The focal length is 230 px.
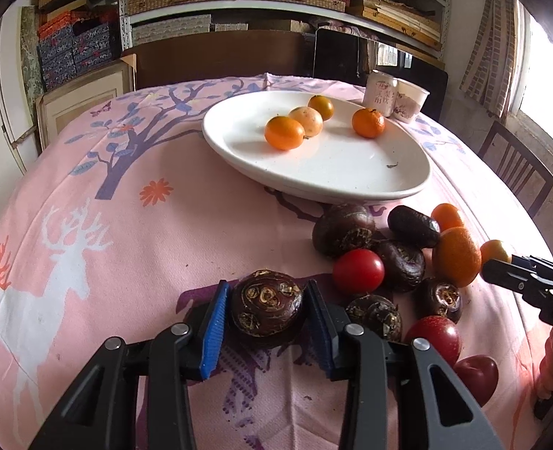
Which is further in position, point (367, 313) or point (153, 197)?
point (153, 197)

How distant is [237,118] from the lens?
10.10 inches

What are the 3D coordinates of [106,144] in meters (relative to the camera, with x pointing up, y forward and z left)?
(0.118, 0.243, 0.241)

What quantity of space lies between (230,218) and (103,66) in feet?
3.842

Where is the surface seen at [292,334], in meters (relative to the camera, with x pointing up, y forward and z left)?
(-0.053, 0.101, -0.008)

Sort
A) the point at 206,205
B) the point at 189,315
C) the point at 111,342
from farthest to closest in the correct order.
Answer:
the point at 206,205
the point at 189,315
the point at 111,342

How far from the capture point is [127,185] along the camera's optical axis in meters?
0.185

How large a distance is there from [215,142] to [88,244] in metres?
0.135

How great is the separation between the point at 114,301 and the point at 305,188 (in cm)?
14.6

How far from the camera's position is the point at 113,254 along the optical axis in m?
0.136

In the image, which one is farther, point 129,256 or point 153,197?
point 153,197

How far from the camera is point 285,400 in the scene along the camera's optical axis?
0.090m

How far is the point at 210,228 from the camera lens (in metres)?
0.160

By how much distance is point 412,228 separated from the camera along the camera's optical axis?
0.142 m

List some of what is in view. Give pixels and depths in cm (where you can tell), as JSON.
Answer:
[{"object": "wooden chair", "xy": [518, 168]}, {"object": "dark brown water chestnut", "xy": [267, 307]}, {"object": "white oval plate", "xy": [344, 172], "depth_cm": 21.4}]

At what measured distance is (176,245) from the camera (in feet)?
0.484

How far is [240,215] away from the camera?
171 millimetres

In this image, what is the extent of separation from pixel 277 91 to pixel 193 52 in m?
0.857
